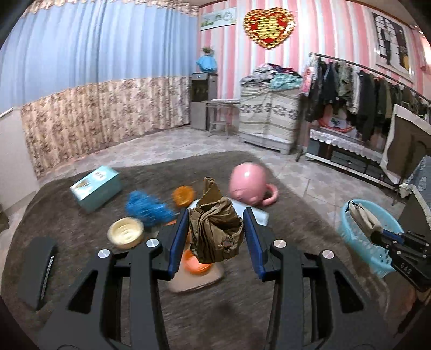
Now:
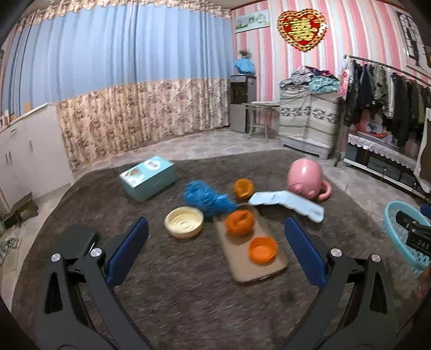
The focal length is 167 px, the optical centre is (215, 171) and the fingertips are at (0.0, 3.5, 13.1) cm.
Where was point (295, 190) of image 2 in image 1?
[236, 196]
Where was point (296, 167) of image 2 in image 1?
[237, 173]
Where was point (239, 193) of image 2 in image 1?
[179, 201]
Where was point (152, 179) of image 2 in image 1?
[98, 190]
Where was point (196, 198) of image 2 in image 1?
[136, 209]
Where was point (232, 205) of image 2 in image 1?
[169, 214]
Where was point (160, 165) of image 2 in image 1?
[105, 176]
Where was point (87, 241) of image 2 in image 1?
[48, 254]
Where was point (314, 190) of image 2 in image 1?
[257, 196]
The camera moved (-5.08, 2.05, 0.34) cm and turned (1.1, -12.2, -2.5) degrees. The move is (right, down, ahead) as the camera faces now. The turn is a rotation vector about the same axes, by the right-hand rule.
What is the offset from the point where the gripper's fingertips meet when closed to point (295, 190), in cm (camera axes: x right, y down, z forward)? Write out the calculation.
In image 1: (236, 196)
Lens distortion: too large to triangulate
Estimated depth: about 29.1 cm
Right of the camera: about 15.2 cm
Down from the camera: about 3.6 cm
From the fingertips = (right, down, depth) - fingertips = (15.2, 3.6, 29.1) - (0.0, 3.5, 13.1) = (15.2, 0.1, 16.0) cm
Between the fingers? no
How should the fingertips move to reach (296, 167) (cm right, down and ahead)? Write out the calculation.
In image 1: (237, 173)
Lens distortion: too large to triangulate
Estimated depth: about 31.0 cm
Right of the camera: about 16.3 cm
Down from the camera: about -0.7 cm
From the fingertips = (right, down, depth) - fingertips = (16.3, -0.7, 31.0) - (0.0, 3.5, 13.1) = (16.3, -4.2, 17.9) cm
Between the fingers? no
